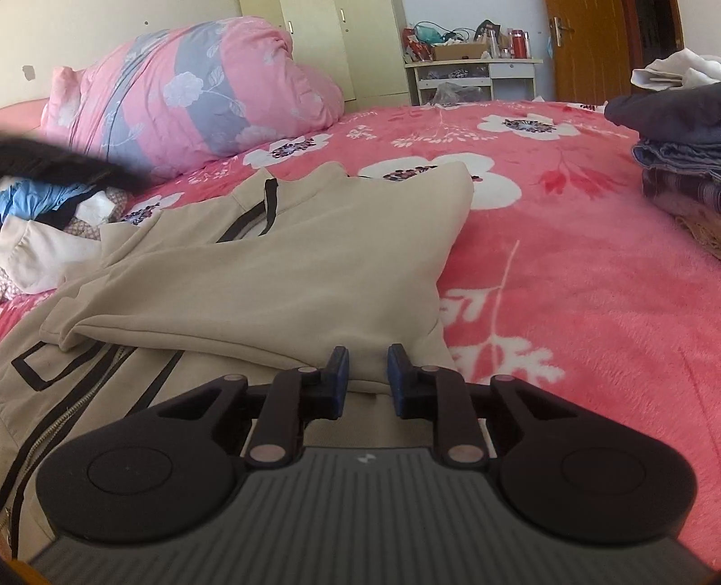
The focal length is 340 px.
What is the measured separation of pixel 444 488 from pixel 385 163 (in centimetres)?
50.3

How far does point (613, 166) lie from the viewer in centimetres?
38.1

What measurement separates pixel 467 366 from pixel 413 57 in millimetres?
2241

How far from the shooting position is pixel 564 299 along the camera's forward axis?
0.19m

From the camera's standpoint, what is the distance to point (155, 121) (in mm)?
719

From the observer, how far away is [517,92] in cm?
174.0

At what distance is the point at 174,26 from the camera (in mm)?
1292

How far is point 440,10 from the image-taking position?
5.800 feet

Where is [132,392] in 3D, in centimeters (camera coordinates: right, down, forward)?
(-14.2, 6.9, 16.0)

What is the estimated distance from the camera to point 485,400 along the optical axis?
8.5cm

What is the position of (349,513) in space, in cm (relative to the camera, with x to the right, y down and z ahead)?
(-0.3, 3.7, 4.4)

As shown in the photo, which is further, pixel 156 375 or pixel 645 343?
pixel 156 375

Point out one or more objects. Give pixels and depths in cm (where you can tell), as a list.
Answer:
- pink floral quilt (198, 90): 72.6 cm
- black-trimmed zipper (59, 432)
- jacket (289, 279)

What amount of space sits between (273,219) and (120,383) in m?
0.27

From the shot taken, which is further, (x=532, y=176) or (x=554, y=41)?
(x=554, y=41)

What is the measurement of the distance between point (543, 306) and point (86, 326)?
0.33 meters

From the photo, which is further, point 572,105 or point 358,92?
point 358,92

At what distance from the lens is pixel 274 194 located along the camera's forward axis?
0.41 m
